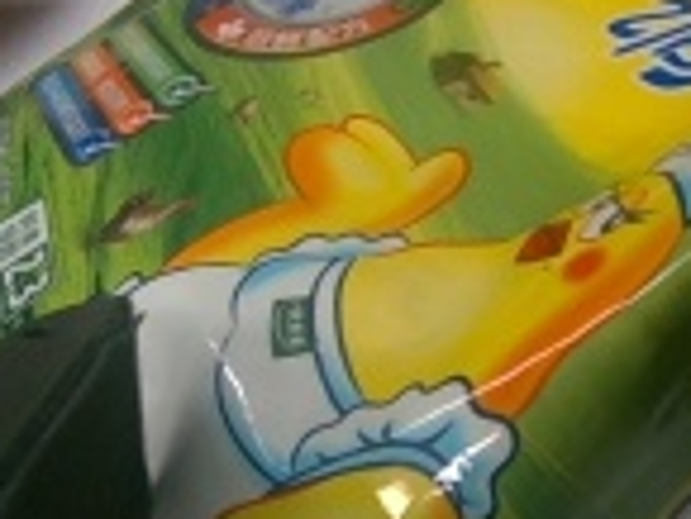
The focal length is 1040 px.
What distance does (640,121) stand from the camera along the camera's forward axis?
94 mm

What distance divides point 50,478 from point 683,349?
48 mm

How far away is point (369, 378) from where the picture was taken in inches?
3.90

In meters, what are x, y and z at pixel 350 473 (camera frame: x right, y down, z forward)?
(0.001, 0.020, 0.094)

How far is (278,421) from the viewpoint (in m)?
0.095

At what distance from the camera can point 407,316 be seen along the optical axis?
0.101 metres

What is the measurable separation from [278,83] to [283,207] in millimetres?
23

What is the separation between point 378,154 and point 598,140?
33 millimetres

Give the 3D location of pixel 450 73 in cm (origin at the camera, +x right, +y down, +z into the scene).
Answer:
(1.3, -2.3, 12.7)

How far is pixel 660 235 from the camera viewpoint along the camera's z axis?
0.079 m

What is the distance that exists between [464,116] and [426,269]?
0.026 m

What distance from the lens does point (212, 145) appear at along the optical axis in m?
0.135

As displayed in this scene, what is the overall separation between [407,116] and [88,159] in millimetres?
44

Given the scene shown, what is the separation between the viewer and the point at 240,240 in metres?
0.120

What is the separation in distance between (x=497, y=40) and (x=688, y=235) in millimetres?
56

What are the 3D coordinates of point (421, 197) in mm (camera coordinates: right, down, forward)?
(9, -7, 115)

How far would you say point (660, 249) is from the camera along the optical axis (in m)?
0.078

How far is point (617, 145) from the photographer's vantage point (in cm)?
9.3
